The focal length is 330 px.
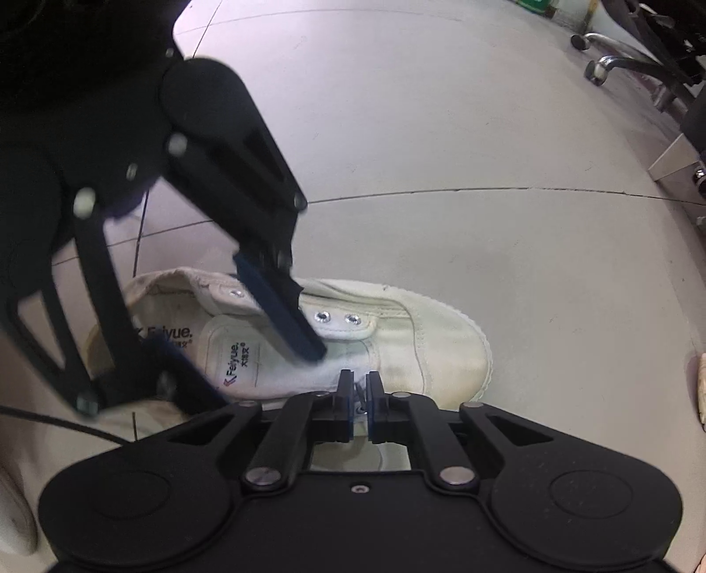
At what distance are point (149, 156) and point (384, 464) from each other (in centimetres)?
18.6

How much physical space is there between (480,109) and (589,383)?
1.146 ft

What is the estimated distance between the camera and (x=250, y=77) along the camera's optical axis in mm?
331

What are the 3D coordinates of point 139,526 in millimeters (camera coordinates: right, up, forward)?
(-36, -36, 35)

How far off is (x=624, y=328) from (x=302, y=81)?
456 millimetres

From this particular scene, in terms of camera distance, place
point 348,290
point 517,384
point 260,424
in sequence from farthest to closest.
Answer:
point 517,384
point 348,290
point 260,424

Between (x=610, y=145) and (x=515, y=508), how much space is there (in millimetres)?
612

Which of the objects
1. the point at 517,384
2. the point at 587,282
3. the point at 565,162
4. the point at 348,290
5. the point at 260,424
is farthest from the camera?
the point at 565,162

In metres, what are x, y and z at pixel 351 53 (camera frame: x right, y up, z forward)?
(-0.012, 0.370, 0.379)

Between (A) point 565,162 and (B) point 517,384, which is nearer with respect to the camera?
(B) point 517,384

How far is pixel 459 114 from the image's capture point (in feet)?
1.106

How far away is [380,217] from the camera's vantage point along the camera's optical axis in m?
0.257

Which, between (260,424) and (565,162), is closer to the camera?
(260,424)

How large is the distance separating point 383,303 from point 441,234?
0.116m

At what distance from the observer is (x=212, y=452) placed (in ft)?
0.197

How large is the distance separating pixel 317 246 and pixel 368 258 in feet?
0.128

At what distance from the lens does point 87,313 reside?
0.657 ft

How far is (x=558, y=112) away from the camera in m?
0.395

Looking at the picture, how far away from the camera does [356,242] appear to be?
0.245 meters

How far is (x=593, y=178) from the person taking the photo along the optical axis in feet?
1.087

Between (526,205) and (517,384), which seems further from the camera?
(526,205)

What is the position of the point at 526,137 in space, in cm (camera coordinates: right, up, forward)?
(21.4, 21.5, 34.0)

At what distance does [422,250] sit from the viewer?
25.0 cm
